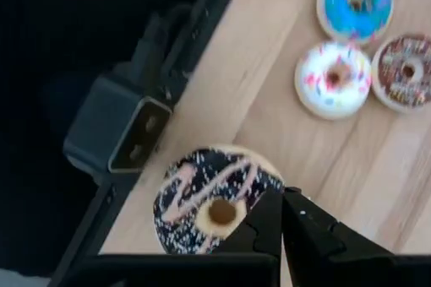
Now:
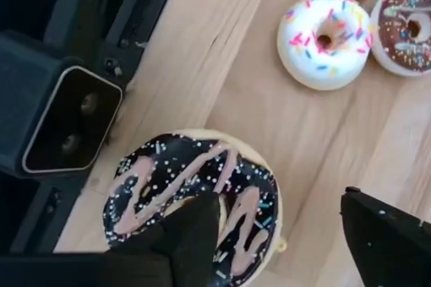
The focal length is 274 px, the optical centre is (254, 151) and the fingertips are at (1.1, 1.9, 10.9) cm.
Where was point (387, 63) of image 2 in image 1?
[384, 99]
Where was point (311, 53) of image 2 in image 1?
[321, 89]
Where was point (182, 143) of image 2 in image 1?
[216, 156]
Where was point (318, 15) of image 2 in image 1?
[328, 60]
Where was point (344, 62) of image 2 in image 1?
[348, 98]
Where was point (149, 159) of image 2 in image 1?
[191, 166]
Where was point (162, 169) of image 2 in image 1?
[200, 174]
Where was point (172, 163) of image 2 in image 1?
[208, 170]
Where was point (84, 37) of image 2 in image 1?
[152, 74]
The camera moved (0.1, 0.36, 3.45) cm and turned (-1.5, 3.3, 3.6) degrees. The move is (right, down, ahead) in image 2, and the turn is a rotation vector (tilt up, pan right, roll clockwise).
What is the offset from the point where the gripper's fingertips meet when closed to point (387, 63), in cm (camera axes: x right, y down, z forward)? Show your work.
Match in image 1: (384, 99)
Lens distortion: small
With the camera's turn undone = (384, 99) rotated by (1.5, -3.3, -3.6) degrees = (362, 85)
Parallax in x = 362 − 387 = -25 px
Pixels from centre = 362 − 254 = 108 px
Depth = (focal length × move right − pixels from centre × move ahead) ÷ parallax = (274 × 0.1 − 108 × 3.45) ÷ (-25) = (27.4 − 372.6) ÷ (-25) = -345.2 ÷ (-25) = 13.8 cm
Right of the camera = (x − centre x) × depth ÷ focal length = (387 − 254) × 13.8 ÷ 274 = 6.7 cm
Down from the camera = (y − centre y) × depth ÷ focal length = (63 − 151) × 13.8 ÷ 274 = -4.4 cm
From the fingertips = (right, down, depth) − fingertips = (6.7, -4.4, 13.8) − (1.1, 1.9, 10.9) = (5.6, -6.3, 2.9) cm
Would the fingertips close on that exact spot? no
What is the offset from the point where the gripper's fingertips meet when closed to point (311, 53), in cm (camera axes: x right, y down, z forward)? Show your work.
Match in image 1: (321, 89)
Lens distortion: small
With the camera's turn undone = (321, 89) rotated by (1.5, -3.3, -3.6) degrees = (301, 79)
Parallax in y = 79 − 53 = 26 px
Pixels from centre = 79 − 151 = -72 px
Depth = (focal length × move down − pixels from centre × move ahead) ÷ parallax = (274 × 0.36 − (-72) × 3.45) ÷ 26 = (98.64 − (-248.4)) ÷ 26 = 347.04 ÷ 26 = 13.3 cm
Right of the camera = (x − centre x) × depth ÷ focal length = (311 − 254) × 13.3 ÷ 274 = 2.8 cm
Down from the camera = (y − centre y) × depth ÷ focal length = (53 − 151) × 13.3 ÷ 274 = -4.8 cm
From the fingertips = (right, down, depth) − fingertips = (2.8, -4.8, 13.3) − (1.1, 1.9, 10.9) = (1.7, -6.7, 2.4) cm
Would the fingertips close on that exact spot? no
